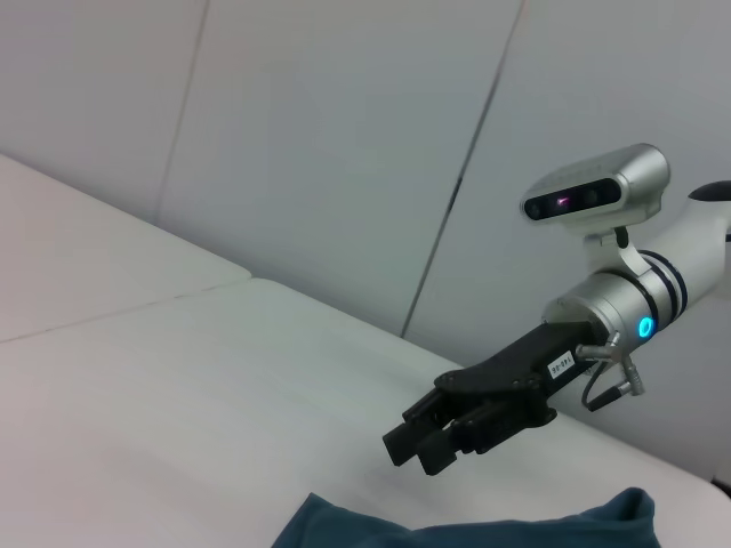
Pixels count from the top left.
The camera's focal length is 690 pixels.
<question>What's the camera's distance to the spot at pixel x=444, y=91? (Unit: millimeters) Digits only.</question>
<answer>814</answer>
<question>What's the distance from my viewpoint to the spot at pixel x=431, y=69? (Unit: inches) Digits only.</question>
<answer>32.1</answer>
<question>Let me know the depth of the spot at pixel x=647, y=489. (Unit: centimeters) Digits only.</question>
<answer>66.6</answer>
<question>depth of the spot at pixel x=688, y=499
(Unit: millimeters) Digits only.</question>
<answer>677</answer>
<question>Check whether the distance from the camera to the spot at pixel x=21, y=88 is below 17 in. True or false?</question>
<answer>False</answer>
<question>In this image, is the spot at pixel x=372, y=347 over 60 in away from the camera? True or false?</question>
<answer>False</answer>
